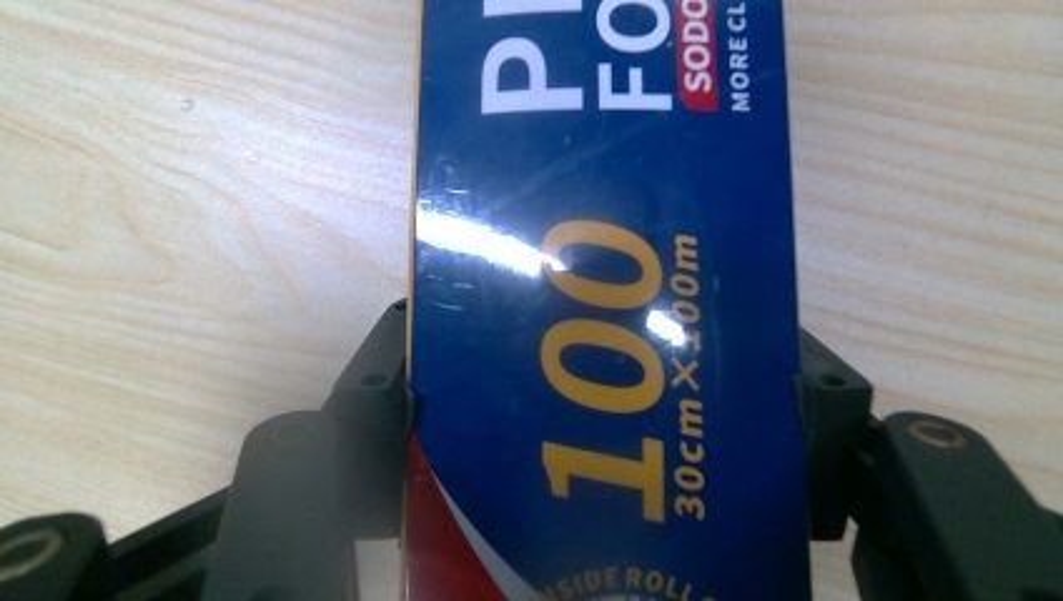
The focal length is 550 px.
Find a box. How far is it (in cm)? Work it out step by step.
Pixel: (607, 484)
Opposite edges: (414, 300), (795, 300)
Size in pixels = 795 - 414 = 381 px
True size: about 5.0 cm
Distance = focal length * true size / size in pixels = 550 * 5.0 / 381 = 7.2 cm
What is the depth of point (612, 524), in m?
0.066
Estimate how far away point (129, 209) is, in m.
0.146
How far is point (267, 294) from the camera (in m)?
0.142
